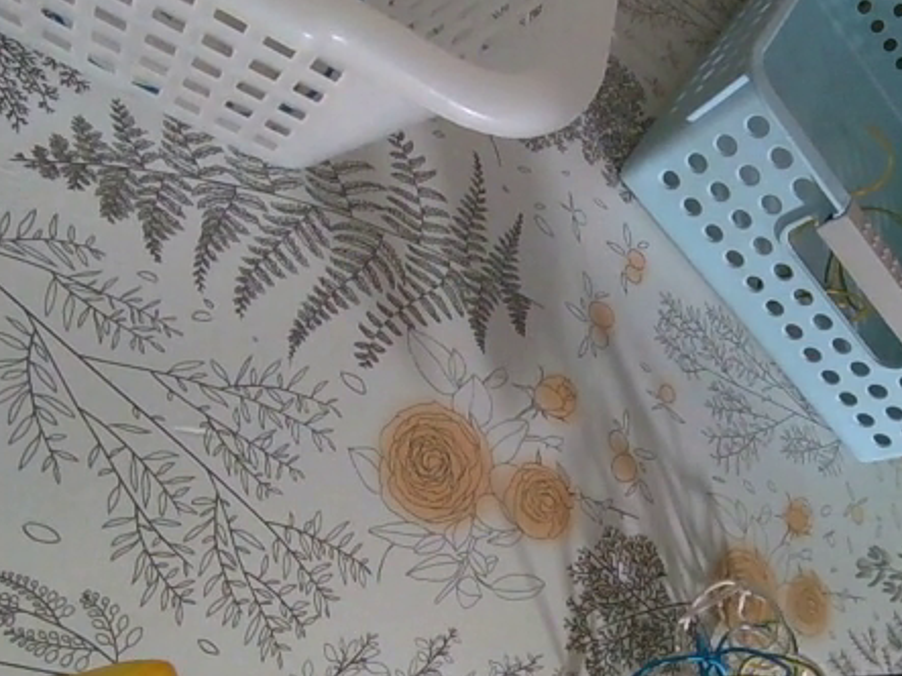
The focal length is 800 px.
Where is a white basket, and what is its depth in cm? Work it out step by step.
Position in the image: (479, 27)
Endpoints: (23, 40), (609, 40)
Size in pixels = 609 - 23 = 586 px
Physical size: about 14.9 cm
Depth = focal length * physical size / size in pixels = 800 * 14.9 / 586 = 20.3 cm
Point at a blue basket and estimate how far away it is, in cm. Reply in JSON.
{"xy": [890, 210], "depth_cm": 47.7}
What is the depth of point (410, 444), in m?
0.248
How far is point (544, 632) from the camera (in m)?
0.261
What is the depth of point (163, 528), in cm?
20.0
